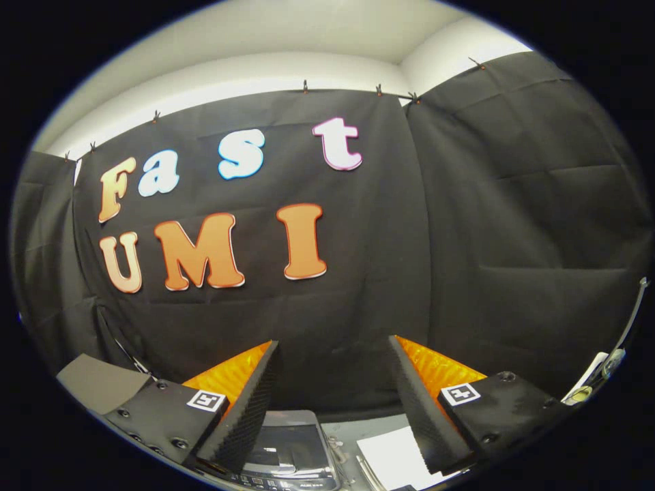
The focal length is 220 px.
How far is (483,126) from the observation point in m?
0.609

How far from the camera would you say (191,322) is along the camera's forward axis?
78.1 centimetres

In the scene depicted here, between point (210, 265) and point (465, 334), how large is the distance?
3.857 ft

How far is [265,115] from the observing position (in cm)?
79.7

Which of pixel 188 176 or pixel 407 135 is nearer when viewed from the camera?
pixel 188 176

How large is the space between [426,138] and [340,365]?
1360 mm

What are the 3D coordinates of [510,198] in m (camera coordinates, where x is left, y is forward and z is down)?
(-0.709, 0.609, -0.215)

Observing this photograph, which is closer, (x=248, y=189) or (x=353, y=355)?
(x=248, y=189)

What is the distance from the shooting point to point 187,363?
78.4 centimetres

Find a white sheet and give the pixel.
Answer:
(390,457)

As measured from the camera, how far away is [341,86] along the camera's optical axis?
876 millimetres

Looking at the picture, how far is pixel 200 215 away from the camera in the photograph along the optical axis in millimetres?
775

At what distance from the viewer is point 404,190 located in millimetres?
941

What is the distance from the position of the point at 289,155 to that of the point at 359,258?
0.575 m

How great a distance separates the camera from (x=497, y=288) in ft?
2.227

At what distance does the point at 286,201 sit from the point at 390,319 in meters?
0.755

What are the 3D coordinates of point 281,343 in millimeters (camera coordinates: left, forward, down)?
(204, 860, 490)
